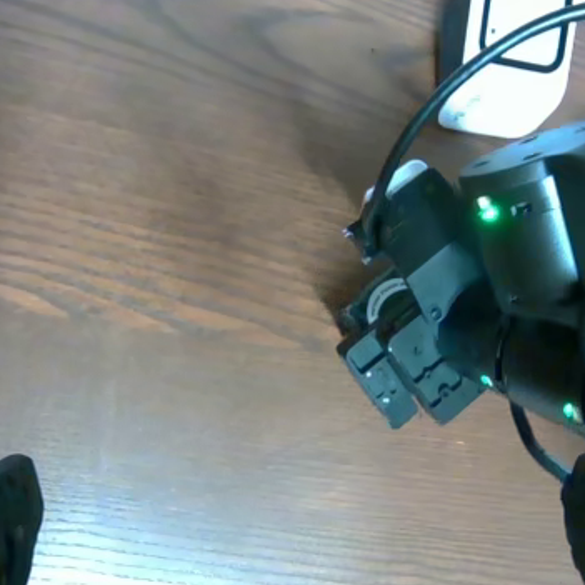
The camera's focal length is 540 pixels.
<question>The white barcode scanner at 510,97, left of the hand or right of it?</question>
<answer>right</answer>
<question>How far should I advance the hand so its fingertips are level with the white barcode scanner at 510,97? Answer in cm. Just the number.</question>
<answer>37.0</answer>
